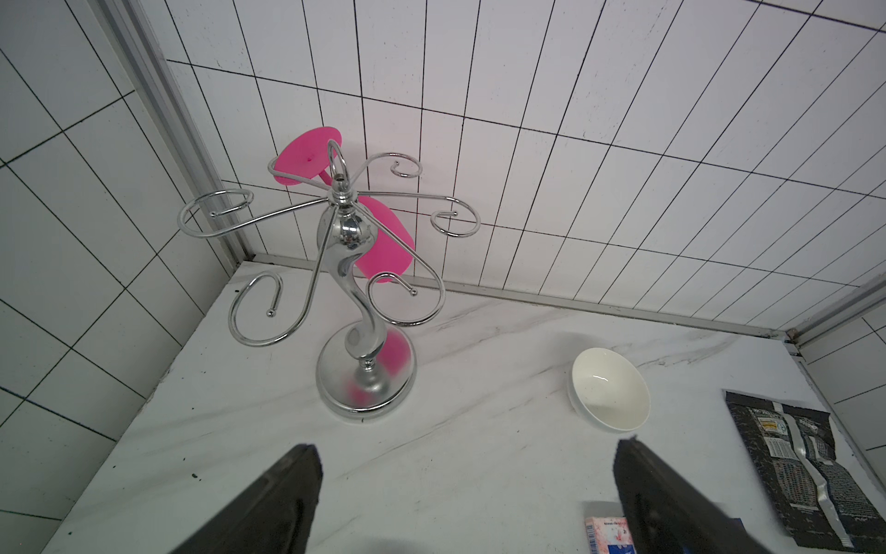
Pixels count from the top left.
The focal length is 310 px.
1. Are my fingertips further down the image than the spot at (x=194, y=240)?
Yes
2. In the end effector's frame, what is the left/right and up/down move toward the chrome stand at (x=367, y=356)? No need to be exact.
Left 5 inches and down 7 inches
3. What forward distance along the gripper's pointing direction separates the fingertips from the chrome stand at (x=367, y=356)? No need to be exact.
10 inches
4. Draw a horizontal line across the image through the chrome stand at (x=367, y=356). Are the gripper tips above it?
No
